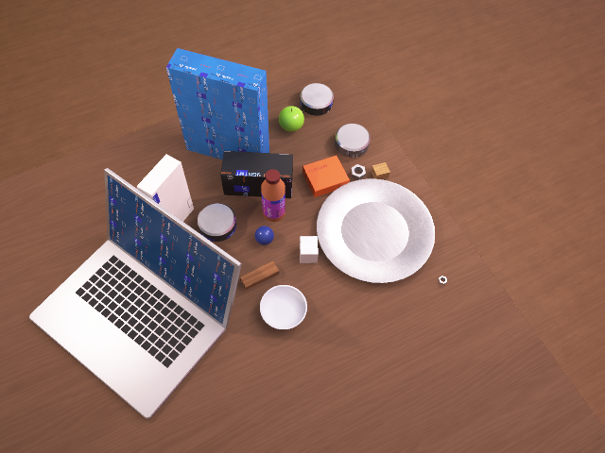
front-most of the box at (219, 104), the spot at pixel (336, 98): the box at (219, 104)
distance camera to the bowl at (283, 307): 4ft
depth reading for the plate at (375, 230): 4ft
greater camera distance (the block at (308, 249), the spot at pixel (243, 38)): the spot at pixel (243, 38)
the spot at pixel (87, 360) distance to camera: 4ft
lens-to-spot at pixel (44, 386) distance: 4ft
